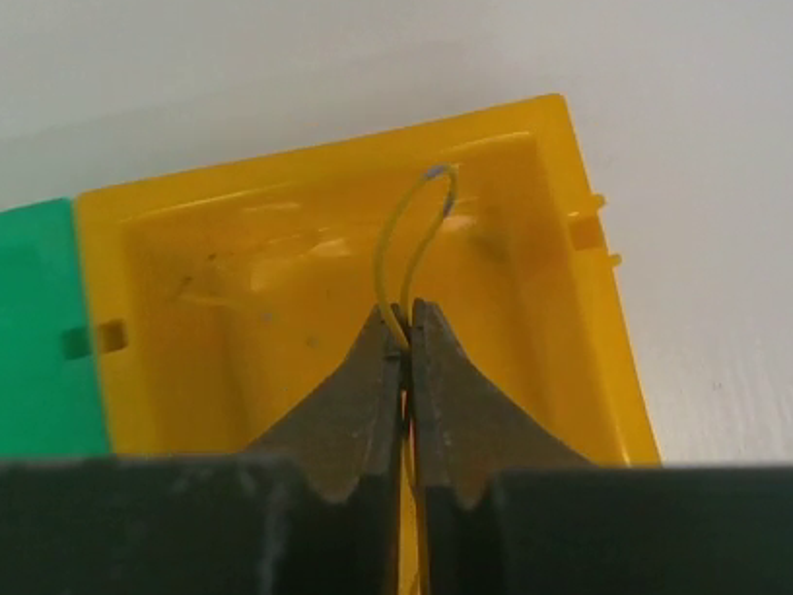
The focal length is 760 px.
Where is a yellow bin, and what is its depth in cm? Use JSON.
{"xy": [228, 273], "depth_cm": 24.5}
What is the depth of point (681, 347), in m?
0.25
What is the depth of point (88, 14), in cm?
27.6
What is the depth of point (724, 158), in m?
0.26
